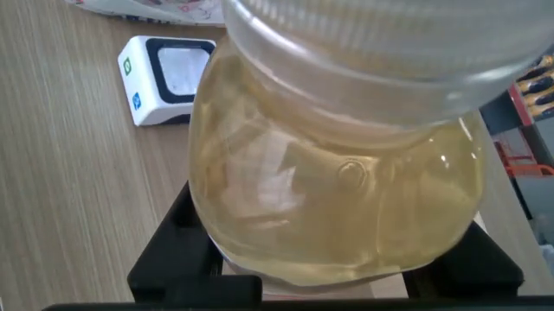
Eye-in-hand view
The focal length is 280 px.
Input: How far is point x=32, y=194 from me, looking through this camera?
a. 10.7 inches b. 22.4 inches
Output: a
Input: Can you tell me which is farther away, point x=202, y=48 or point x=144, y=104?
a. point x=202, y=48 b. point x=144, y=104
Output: a
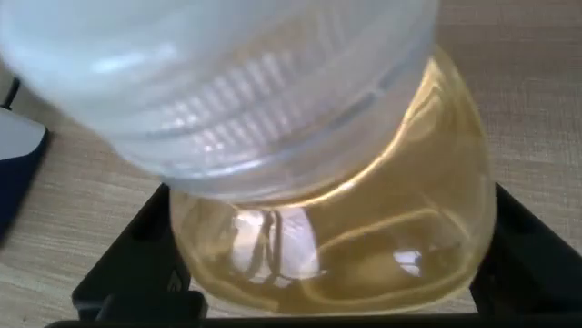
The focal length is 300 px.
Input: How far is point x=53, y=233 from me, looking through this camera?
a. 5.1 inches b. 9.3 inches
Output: b
